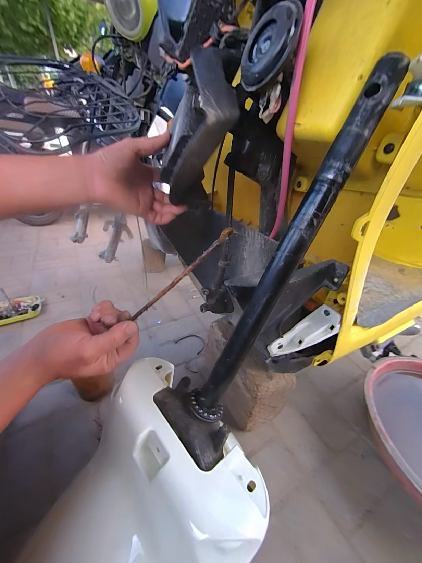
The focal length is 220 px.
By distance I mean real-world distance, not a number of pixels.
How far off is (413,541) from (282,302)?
0.59 m

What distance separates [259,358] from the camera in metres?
0.52

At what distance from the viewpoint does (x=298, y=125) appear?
216mm

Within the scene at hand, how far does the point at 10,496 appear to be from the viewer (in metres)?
0.45

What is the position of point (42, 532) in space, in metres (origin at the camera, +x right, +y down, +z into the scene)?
(-0.207, 0.308, 0.274)

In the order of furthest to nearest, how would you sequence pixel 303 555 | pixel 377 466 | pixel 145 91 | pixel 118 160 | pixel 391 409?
1. pixel 391 409
2. pixel 145 91
3. pixel 377 466
4. pixel 303 555
5. pixel 118 160

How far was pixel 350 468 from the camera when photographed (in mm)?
523

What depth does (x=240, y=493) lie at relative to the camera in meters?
0.20

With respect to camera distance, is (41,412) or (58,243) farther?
(58,243)

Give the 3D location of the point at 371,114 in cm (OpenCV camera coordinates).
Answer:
(12.0, -12.5, 16.7)

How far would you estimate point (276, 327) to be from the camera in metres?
0.28

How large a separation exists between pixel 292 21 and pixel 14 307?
108.2 cm

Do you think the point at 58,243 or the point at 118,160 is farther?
the point at 58,243

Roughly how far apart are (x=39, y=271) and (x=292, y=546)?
129.5 centimetres

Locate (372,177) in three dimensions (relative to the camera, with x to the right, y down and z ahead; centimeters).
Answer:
(17.6, -11.4, 24.3)

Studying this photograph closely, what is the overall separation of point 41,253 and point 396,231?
60.59 inches

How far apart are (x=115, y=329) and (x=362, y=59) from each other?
0.33 metres

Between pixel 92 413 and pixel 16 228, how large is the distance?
1381 millimetres

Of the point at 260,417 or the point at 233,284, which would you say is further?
the point at 260,417

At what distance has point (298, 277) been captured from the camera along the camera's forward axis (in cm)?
24.7

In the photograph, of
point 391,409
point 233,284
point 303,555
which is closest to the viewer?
point 233,284

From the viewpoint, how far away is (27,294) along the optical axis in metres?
0.91

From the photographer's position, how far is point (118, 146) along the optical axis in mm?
284
